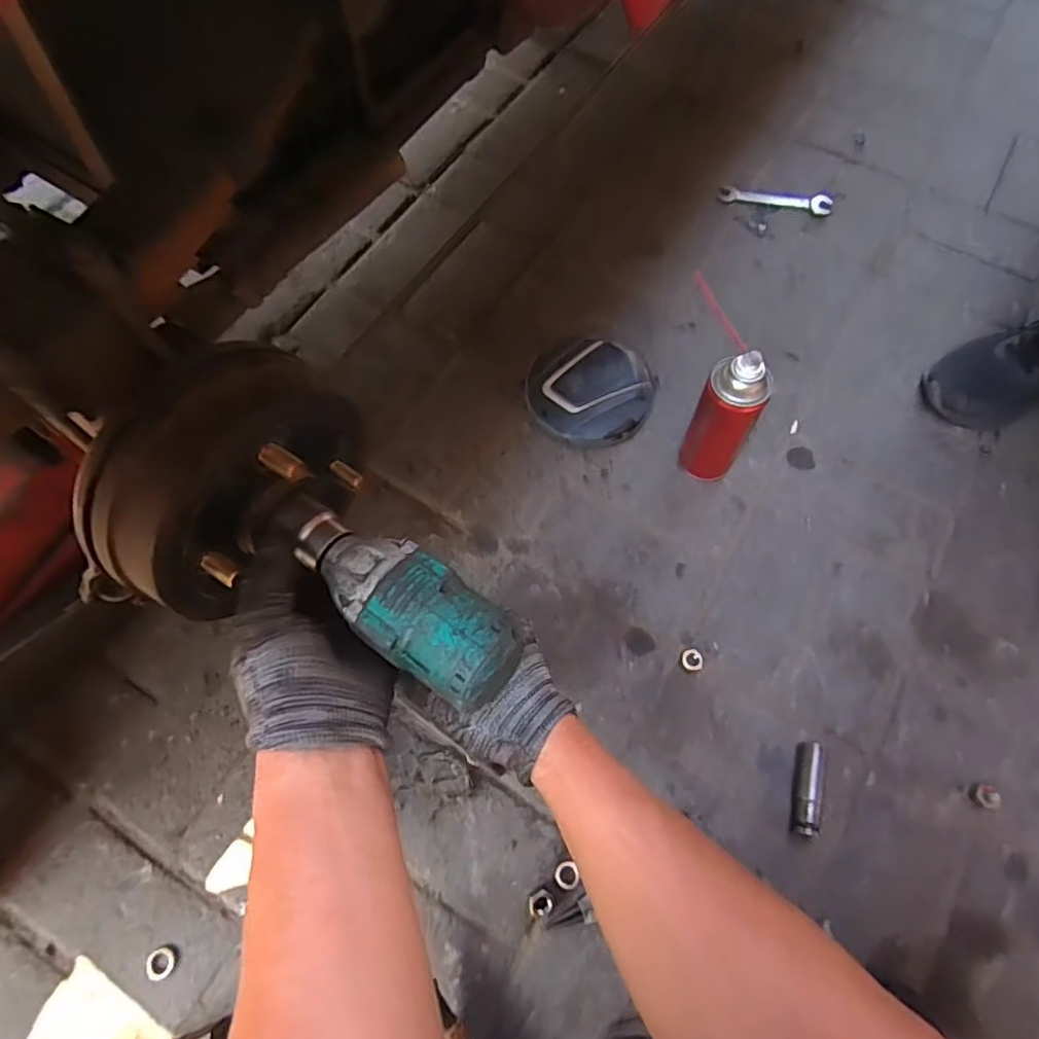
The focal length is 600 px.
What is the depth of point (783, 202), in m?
0.862
